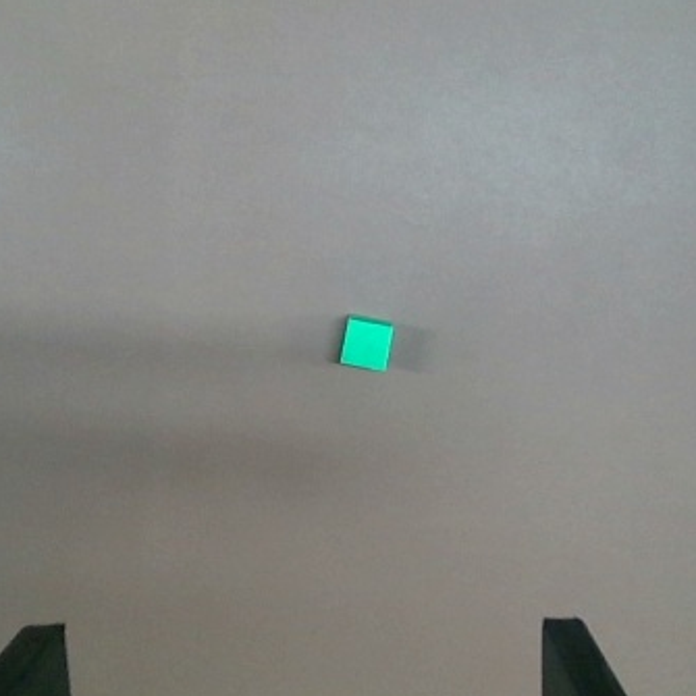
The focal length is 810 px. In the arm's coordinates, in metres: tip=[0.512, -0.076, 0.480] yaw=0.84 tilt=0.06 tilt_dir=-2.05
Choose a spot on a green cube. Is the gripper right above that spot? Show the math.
Green cube: at (366, 345)
Spot straight below the gripper: (374, 345)
Offset right in the picture: about -0.006 m
Offset up in the picture: about 0.000 m
Picture right, in the arm's axes = (cos(yaw), sin(yaw)) = (cos(0.84), sin(0.84)) = (0.667, 0.745)
Picture up, in the arm's axes = (-sin(yaw), cos(yaw)) = (-0.745, 0.667)
Move = offset right * picture right + offset up * picture up = -0.006 * (0.667, 0.745) + 0.000 * (-0.745, 0.667) = (-0.004, -0.004) m
Target = tip + move = (0.512, -0.076) + (-0.004, -0.004) = (0.508, -0.080) m
Distance to move = sqrt((-0.004)^2 + (-0.004)^2) = 0.006 m
Lined up (within 0.02 m)? 0.006 < 0.02, so yes
